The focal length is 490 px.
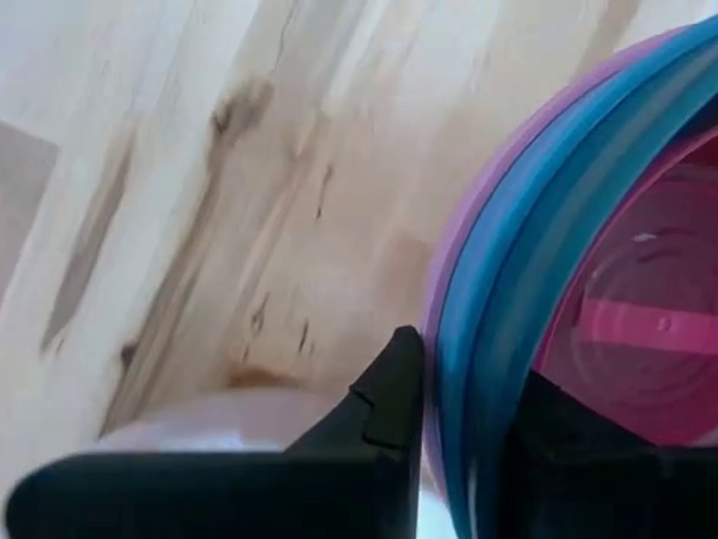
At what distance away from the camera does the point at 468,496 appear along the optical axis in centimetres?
7.9

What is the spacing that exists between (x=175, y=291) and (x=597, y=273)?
0.589 ft

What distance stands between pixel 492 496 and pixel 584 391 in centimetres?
7.4

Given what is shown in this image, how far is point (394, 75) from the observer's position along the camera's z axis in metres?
0.228

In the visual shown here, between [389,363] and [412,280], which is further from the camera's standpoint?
[412,280]

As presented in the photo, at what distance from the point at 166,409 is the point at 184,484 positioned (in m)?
0.223

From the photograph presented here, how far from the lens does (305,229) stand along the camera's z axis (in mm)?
234

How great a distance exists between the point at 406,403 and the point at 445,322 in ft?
0.085

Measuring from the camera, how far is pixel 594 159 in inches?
2.99

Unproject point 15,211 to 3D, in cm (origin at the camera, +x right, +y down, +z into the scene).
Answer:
(-14.2, -2.4, 21.2)

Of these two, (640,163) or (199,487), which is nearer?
(199,487)

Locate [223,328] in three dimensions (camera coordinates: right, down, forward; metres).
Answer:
(-0.063, 0.028, 0.235)

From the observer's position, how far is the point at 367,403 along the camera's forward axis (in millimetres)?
70

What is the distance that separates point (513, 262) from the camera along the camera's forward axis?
0.078 meters

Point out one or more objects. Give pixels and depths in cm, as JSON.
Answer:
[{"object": "magenta bowl", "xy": [682, 321], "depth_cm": 13.4}]

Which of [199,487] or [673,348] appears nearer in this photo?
[199,487]

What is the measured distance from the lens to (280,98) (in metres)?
0.222

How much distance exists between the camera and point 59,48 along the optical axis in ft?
0.671
